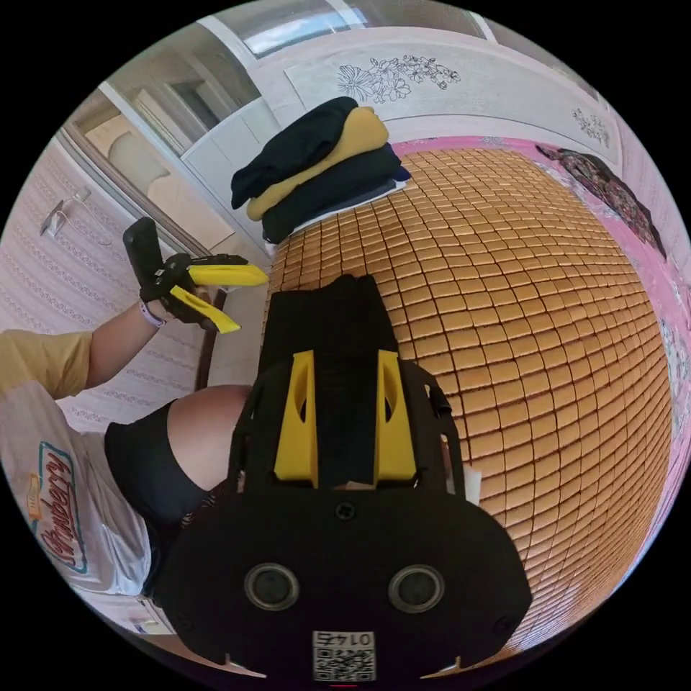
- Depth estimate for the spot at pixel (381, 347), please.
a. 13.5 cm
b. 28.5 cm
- b. 28.5 cm
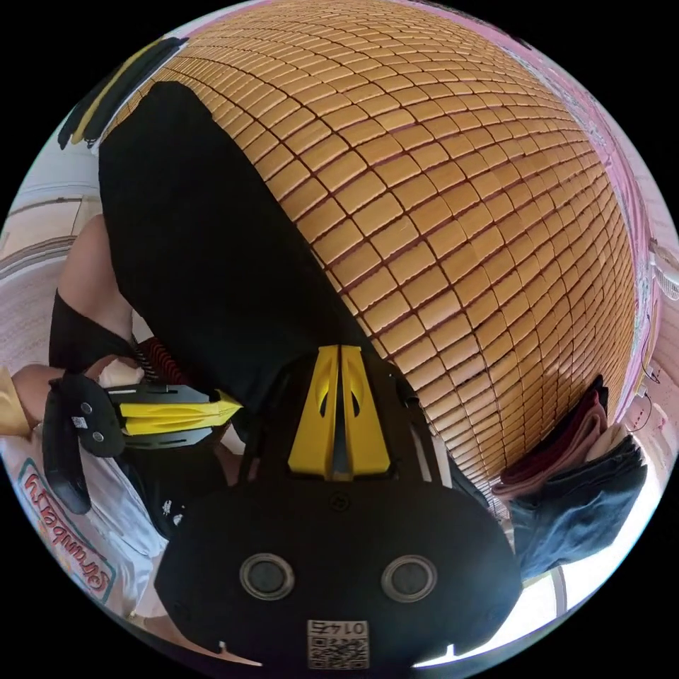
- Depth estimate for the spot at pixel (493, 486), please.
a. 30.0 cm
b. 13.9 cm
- a. 30.0 cm
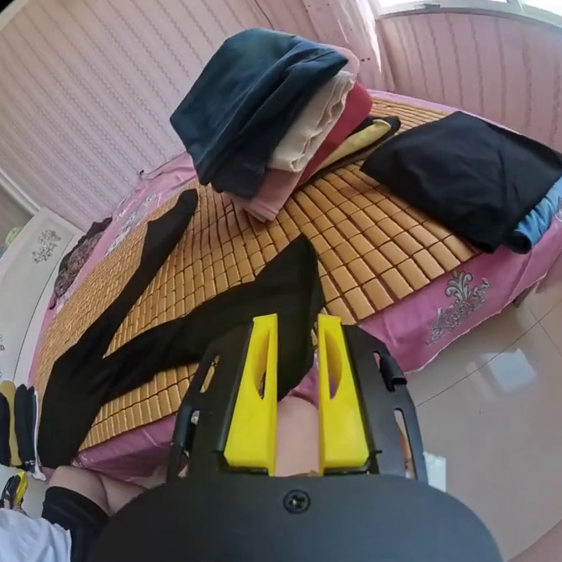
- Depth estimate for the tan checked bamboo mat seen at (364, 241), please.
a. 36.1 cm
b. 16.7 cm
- a. 36.1 cm
